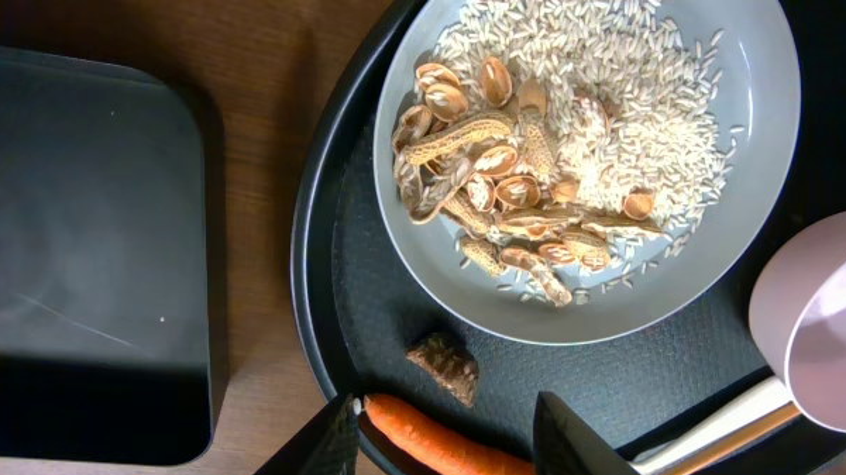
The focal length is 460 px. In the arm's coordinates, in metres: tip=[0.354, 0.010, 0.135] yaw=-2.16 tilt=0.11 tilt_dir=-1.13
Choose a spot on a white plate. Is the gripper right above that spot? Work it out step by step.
White plate: pixel (756, 103)
Where the gripper would land: (432, 226)
Gap right in the image ~ 0.146 m
Gap up in the image ~ 0.058 m
Image right, in the arm's axes = (cos(yaw), sin(yaw)) = (cos(-2.16), sin(-2.16)) = (-0.556, -0.831)
Image up, in the arm's axes = (-sin(yaw), cos(yaw)) = (0.831, -0.556)
Move = gap right * image right + gap up * image up = 0.146 * (-0.556, -0.831) + 0.058 * (0.831, -0.556) = (-0.033, -0.154) m
Target = tip + move = (0.354, 0.010) + (-0.033, -0.154) = (0.321, -0.144) m
Length of the move = sqrt((-0.033)**2 + (-0.154)**2) = 0.157 m
Lined up (within 0.02 m)? 0.157 >= 0.02, so no
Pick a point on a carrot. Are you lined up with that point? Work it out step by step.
Carrot: pixel (494, 474)
Where the gripper would land: (432, 226)
Gap right in the image ~ 0.035 m
Gap up in the image ~ -0.150 m
Image right, in the arm's axes = (cos(yaw), sin(yaw)) = (cos(-2.16), sin(-2.16)) = (-0.556, -0.831)
Image up, in the arm's axes = (-sin(yaw), cos(yaw)) = (0.831, -0.556)
Move = gap right * image right + gap up * image up = 0.035 * (-0.556, -0.831) + (-0.150) * (0.831, -0.556) = (-0.144, 0.054) m
Target = tip + move = (0.354, 0.010) + (-0.144, 0.054) = (0.210, 0.064) m
Length of the move = sqrt((-0.144)**2 + 0.054**2) = 0.154 m
Lined up (within 0.02 m)? 0.154 >= 0.02, so no
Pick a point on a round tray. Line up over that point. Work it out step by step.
Round tray: pixel (643, 382)
Where the gripper would land: (432, 226)
Gap right in the image ~ 0.127 m
Gap up in the image ~ -0.103 m
Image right, in the arm's axes = (cos(yaw), sin(yaw)) = (cos(-2.16), sin(-2.16)) = (-0.556, -0.831)
Image up, in the arm's axes = (-sin(yaw), cos(yaw)) = (0.831, -0.556)
Move = gap right * image right + gap up * image up = 0.127 * (-0.556, -0.831) + (-0.103) * (0.831, -0.556) = (-0.156, -0.048) m
Target = tip + move = (0.354, 0.010) + (-0.156, -0.048) = (0.198, -0.038) m
Length of the move = sqrt((-0.156)**2 + (-0.048)**2) = 0.163 m
Already lined up (within 0.02 m)? 0.163 >= 0.02, so no
